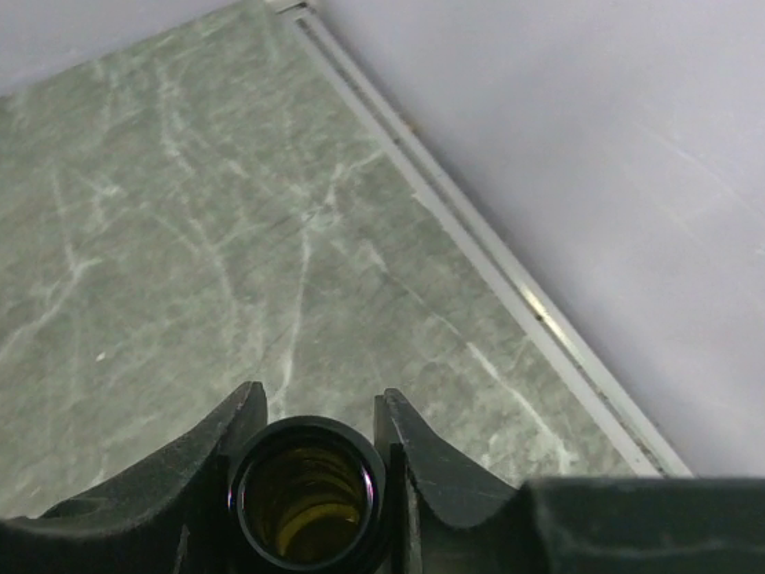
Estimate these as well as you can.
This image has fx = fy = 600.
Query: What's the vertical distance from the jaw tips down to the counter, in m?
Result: 0.243 metres
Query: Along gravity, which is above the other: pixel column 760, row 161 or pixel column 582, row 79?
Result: pixel column 760, row 161
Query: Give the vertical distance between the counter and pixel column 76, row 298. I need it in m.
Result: 0.000 metres
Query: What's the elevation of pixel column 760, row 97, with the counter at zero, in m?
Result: 0.192 metres
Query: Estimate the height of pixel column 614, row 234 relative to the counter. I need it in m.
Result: 0.064 metres
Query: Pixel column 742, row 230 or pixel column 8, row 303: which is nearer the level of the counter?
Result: pixel column 8, row 303
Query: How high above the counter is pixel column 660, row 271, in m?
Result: 0.071 metres
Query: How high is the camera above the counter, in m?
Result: 0.387 metres
